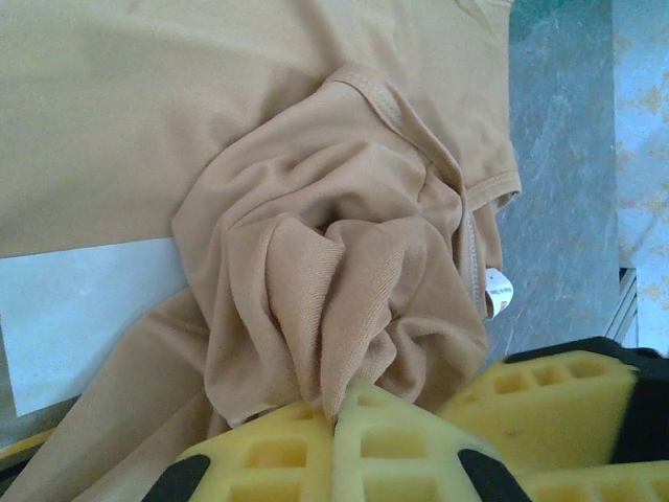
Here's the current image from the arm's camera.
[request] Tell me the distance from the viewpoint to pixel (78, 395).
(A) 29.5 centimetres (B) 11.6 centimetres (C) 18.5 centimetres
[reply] (B)
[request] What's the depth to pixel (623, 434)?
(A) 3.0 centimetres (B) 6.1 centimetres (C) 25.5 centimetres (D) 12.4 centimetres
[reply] (D)
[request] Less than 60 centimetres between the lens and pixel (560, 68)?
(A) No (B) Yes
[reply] (B)
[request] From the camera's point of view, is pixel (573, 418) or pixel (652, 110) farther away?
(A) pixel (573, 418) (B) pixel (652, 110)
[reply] (B)
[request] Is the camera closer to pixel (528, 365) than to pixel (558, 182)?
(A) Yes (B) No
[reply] (A)
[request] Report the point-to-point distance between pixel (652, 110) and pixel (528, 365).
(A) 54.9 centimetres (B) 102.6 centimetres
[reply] (A)
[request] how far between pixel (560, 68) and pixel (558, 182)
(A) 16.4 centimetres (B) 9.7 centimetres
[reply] (B)
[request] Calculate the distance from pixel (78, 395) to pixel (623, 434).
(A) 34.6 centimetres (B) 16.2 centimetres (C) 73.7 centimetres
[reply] (B)
